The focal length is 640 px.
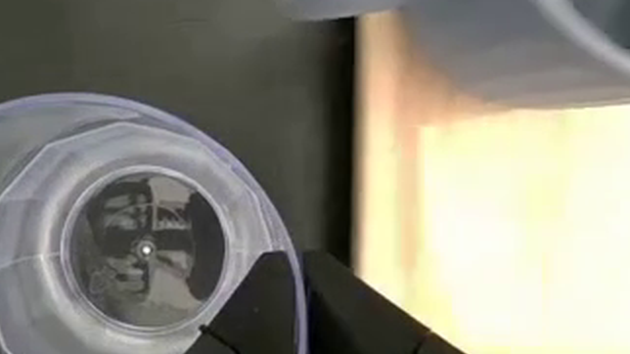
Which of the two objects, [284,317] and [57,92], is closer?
[284,317]

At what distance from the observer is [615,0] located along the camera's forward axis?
20.1 cm

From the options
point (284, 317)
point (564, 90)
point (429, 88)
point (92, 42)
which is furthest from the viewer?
point (92, 42)

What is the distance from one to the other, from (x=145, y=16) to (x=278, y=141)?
70 millimetres

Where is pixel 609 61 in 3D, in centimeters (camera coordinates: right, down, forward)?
(5.0, -2.0, 11.5)

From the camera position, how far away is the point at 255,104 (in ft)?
0.79

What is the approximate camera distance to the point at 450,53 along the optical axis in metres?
0.17

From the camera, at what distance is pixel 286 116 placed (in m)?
0.24

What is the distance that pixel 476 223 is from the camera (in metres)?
0.21

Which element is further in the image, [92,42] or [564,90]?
[92,42]

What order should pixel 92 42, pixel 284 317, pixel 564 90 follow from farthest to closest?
pixel 92 42 → pixel 564 90 → pixel 284 317

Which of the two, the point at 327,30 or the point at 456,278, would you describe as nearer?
the point at 456,278

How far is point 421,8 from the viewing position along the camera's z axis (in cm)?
16.4

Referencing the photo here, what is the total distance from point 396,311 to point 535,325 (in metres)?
0.15

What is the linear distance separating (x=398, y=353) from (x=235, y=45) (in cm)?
18.7

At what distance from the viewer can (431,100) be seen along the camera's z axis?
0.21m

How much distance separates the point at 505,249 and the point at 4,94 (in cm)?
18.8

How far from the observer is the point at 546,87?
14.9cm

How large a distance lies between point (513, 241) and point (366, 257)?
4.8 cm

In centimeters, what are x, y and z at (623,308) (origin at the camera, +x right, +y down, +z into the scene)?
(10.0, 4.3, 22.1)

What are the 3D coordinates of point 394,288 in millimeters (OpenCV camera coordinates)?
(25, 36, 211)

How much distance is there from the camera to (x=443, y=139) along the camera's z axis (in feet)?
0.69
